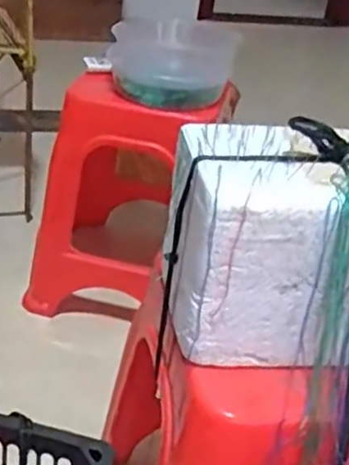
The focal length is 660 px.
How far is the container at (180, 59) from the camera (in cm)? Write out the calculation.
Edge pixels: (106, 55), (235, 55)
Actual size ≈ 23.9 cm
Apparent size = 235 - 106 = 129 px
Distance = focal length * actual size / apparent size = 660 * 23.9 / 129 = 122.3 cm
